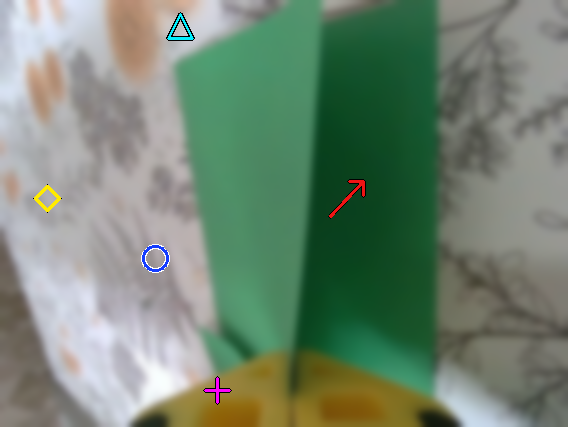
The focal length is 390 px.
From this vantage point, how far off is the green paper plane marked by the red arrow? I'd say 0.092m.
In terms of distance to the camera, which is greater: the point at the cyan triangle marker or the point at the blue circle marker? It would be the point at the blue circle marker.
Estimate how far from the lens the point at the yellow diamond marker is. Somewhere near 0.313m.
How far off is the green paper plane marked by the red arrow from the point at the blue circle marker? roughly 0.134m
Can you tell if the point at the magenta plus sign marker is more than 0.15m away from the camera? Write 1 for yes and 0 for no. 0
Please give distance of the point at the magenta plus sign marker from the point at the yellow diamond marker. Straight line: 0.306m.
